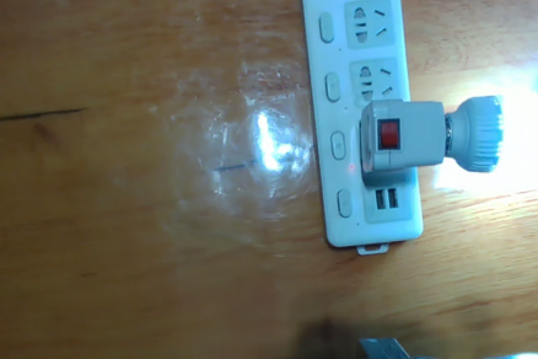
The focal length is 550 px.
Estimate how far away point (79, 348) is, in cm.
43.3
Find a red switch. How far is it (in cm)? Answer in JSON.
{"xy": [388, 124], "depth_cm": 33.6}
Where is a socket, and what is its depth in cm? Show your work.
Pixel: (361, 32)
Edges: (345, 27), (392, 21)
Size in the image = √((392 − 345)² + (27 − 21)²) = 47 px
Real size ≈ 3.3 cm
Distance = focal length × real size / size in the image = 550 × 3.3 / 47 = 38.6 cm
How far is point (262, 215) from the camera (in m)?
0.43
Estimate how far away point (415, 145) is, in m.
0.34
